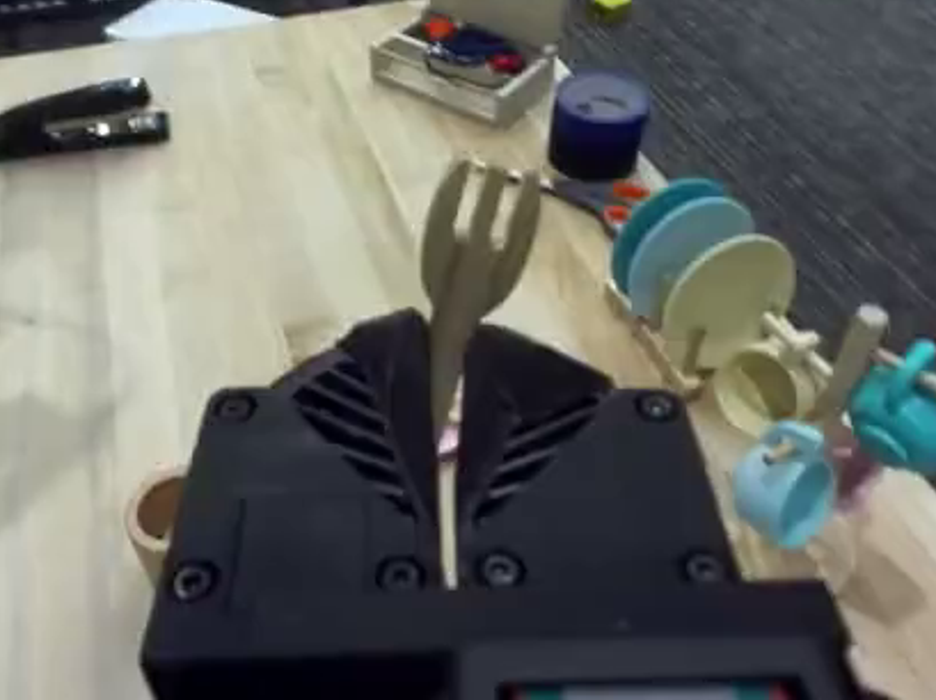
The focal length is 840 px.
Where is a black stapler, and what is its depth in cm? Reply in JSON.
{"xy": [92, 117], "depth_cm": 84.3}
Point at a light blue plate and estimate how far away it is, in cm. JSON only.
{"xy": [708, 220], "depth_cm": 62.7}
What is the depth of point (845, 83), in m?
2.581
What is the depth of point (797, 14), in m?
2.893
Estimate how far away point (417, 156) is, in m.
0.863
